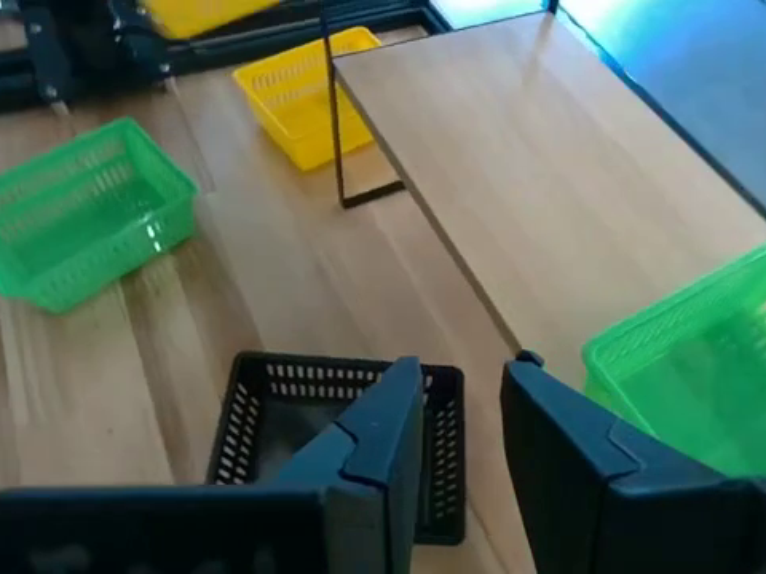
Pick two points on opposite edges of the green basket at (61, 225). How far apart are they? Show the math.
Physical size ≈ 11.9 cm
Edge pixels: (42, 154), (115, 278)
Apparent size = √((115 - 42)² + (278 - 154)²) = 144 px
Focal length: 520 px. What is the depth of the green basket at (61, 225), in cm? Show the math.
Depth = focal length · physical size / apparent size = 520 · 11.9 / 144 = 43.0 cm
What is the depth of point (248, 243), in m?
0.460
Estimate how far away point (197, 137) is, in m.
0.522
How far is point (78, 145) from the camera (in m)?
0.432
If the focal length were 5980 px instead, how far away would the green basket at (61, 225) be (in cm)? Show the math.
Depth = focal length · physical size / apparent size = 5980 · 11.9 / 144 = 494.2 cm
